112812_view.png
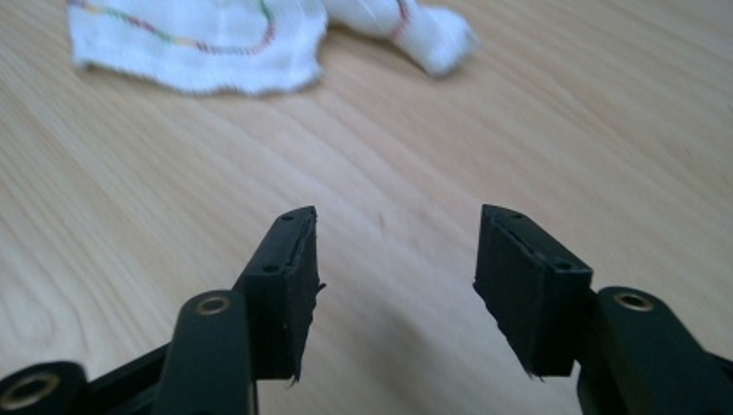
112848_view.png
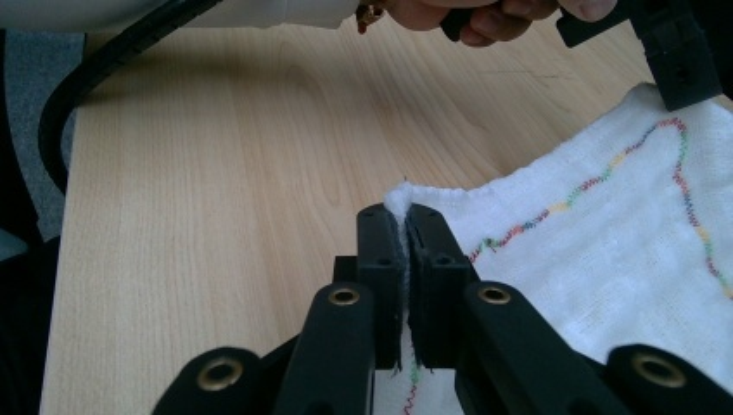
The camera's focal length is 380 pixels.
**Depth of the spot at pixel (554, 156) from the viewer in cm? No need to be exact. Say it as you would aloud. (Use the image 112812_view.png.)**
Eighteen centimetres.

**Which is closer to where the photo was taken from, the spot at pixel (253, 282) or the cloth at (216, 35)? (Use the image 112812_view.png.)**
The spot at pixel (253, 282).

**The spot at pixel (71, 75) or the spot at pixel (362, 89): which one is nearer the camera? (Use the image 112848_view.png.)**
The spot at pixel (71, 75).

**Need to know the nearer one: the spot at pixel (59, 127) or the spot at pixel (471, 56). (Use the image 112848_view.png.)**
The spot at pixel (59, 127).

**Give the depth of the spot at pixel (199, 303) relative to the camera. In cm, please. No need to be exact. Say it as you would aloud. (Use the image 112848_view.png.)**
Sixteen centimetres.

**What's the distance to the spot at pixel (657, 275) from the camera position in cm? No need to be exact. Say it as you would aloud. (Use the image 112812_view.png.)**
Fifteen centimetres.

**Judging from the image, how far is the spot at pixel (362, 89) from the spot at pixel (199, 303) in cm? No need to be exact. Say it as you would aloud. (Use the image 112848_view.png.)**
Eighteen centimetres.

